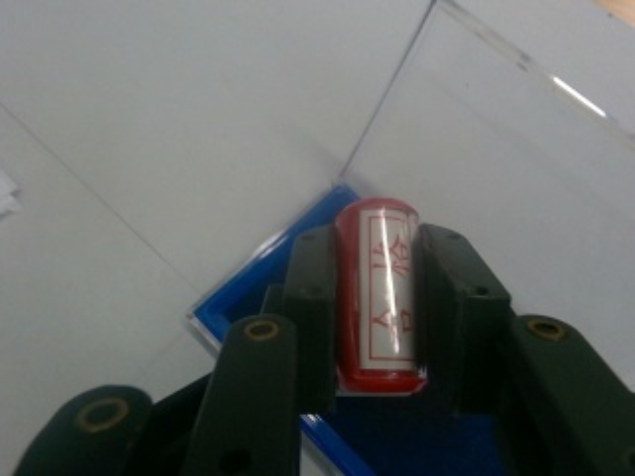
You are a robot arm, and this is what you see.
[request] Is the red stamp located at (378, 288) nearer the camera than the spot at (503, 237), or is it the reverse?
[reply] red stamp located at (378, 288)
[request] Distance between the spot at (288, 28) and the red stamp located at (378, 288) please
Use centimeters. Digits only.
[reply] 19.7
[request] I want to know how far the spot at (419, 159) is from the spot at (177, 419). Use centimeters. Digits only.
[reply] 17.9
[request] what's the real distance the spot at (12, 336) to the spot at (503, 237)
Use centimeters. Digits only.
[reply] 21.3
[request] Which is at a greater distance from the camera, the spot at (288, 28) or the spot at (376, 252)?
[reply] spot at (288, 28)
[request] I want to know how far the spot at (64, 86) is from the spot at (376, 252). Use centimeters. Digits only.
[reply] 19.9
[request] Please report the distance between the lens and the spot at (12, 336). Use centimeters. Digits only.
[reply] 17.2
